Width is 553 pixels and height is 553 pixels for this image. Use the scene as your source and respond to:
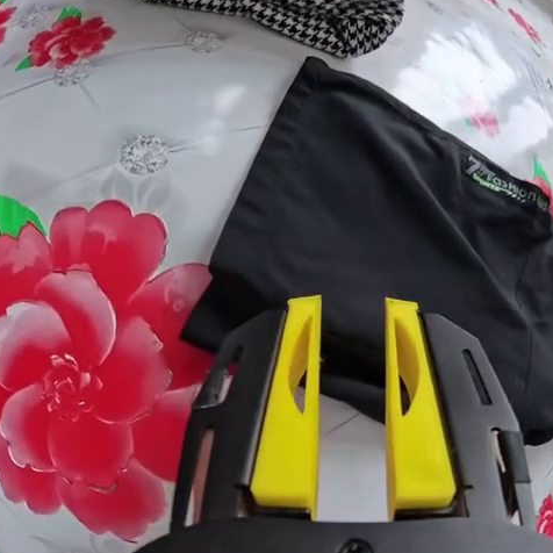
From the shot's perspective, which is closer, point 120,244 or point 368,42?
point 120,244

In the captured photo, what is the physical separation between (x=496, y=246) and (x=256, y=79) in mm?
286

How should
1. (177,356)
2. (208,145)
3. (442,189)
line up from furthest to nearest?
(442,189), (208,145), (177,356)

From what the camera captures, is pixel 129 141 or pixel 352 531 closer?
pixel 352 531

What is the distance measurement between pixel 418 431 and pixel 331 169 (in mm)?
229

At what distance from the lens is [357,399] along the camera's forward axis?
0.209 meters

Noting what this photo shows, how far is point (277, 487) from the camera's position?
0.061 meters

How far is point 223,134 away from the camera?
0.807 ft

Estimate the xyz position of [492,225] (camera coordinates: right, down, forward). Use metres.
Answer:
(0.218, -0.057, 0.286)

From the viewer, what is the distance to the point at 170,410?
0.187 metres

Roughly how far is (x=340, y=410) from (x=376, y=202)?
0.166 meters

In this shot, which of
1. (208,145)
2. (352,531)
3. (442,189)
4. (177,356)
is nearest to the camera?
(352,531)

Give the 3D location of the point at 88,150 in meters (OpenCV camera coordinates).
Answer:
(-0.140, -0.090, 0.215)

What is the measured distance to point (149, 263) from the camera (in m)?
0.208

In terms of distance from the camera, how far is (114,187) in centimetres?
21.4

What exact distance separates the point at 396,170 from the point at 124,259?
22.2 centimetres

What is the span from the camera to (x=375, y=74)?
1.043 feet

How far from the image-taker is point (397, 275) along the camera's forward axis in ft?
0.809

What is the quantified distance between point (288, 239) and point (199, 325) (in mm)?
84

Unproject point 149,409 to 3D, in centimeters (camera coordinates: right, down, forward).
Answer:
(-8.0, 7.7, 18.5)

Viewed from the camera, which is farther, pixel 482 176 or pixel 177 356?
pixel 482 176

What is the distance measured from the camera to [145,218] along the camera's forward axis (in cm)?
21.4

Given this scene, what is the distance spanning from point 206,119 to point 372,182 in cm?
14.5
